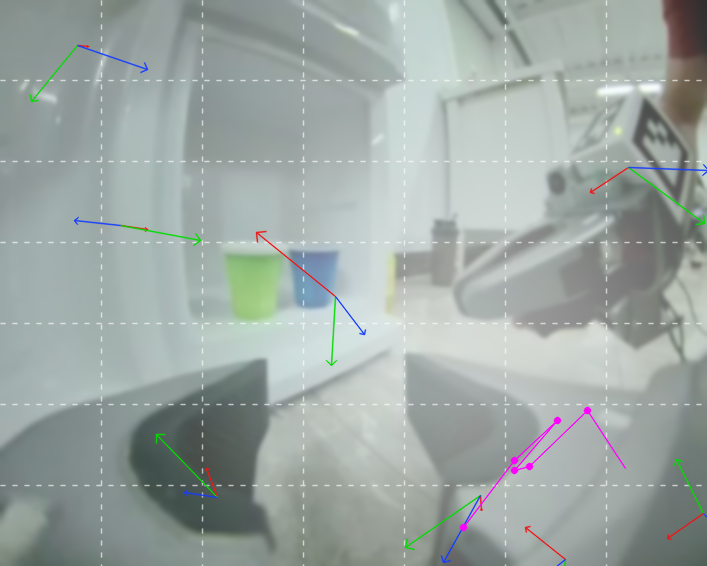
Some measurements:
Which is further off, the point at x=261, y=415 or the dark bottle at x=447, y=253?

The dark bottle at x=447, y=253

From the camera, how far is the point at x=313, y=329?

280mm

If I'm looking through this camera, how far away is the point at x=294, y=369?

220mm

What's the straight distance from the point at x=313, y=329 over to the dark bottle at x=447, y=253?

606mm

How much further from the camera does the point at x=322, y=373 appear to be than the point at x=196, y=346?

60mm

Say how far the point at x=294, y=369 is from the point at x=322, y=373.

36mm

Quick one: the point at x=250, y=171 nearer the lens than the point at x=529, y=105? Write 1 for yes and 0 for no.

1

